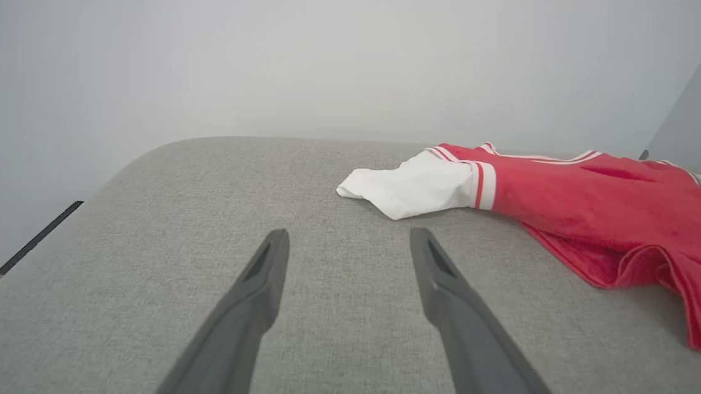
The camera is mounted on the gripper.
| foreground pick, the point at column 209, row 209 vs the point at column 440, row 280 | the point at column 440, row 280 |
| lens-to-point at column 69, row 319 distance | 210 mm |
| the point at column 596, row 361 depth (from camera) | 175 mm |
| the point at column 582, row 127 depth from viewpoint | 573 mm |
